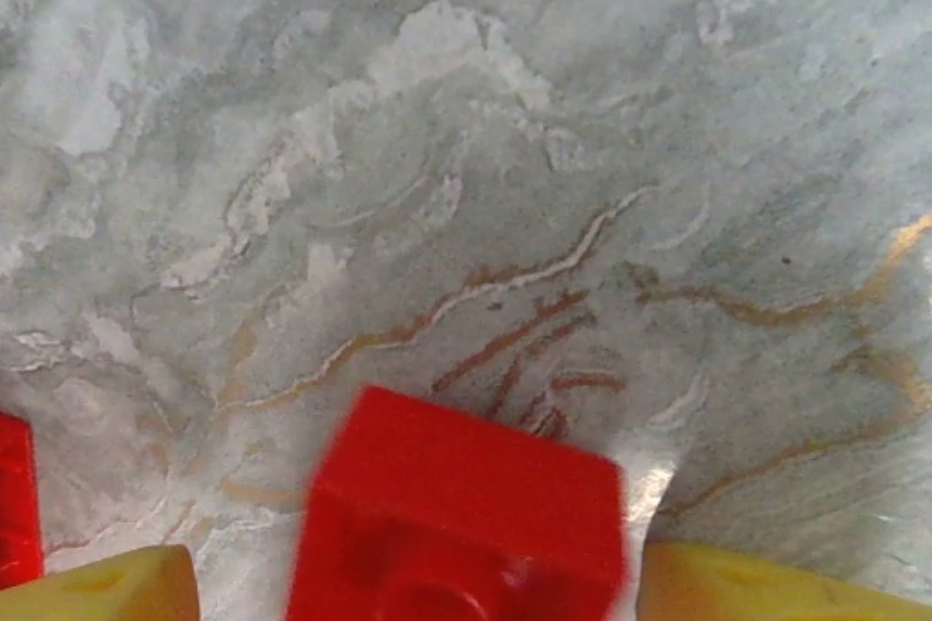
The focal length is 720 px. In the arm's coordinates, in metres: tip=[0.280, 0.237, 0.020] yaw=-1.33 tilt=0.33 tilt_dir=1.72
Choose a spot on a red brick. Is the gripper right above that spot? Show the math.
Red brick: at (446, 583)
Spot straight below the gripper: (419, 577)
Offset right in the image ~ 0.008 m
Offset up in the image ~ 0.017 m
Image right, in the arm's axes = (cos(yaw), sin(yaw)) = (cos(-1.33), sin(-1.33)) = (0.238, -0.971)
Image up, in the arm's axes = (-sin(yaw), cos(yaw)) = (0.971, 0.238)
Move = offset right * image right + offset up * image up = 0.008 * (0.238, -0.971) + 0.017 * (0.971, 0.238) = (0.018, -0.004) m
New position = tip + move = (0.280, 0.237) + (0.018, -0.004) = (0.298, 0.233) m
Distance to move = sqrt(0.018**2 + (-0.004)**2) = 0.018 m
Lined up (within 0.02 m)? 0.018 < 0.02, so yes
